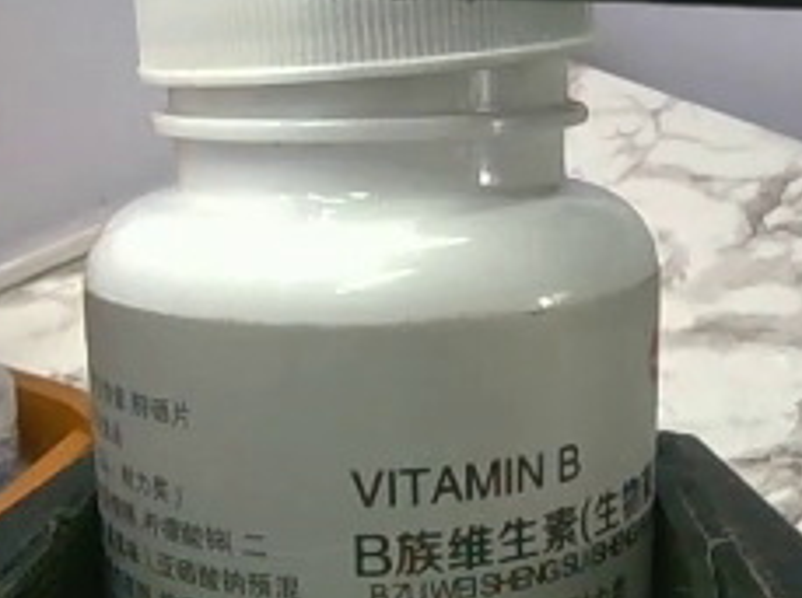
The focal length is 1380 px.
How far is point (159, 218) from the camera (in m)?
0.108
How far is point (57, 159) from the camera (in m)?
0.740
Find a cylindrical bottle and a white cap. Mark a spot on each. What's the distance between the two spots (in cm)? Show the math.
Cylindrical bottle: pixel (372, 337), depth ~ 9.8 cm
White cap: pixel (225, 12), depth ~ 10.1 cm
Difference across the image ~ 2.6 cm
Depth difference = 10.1 - 9.8 = 0.3 cm
Straight-line distance = sqrt(difference across the image**2 + depth difference**2) = sqrt(2.6**2 + 0.3**2) = 2.6 cm
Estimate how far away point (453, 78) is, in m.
0.101
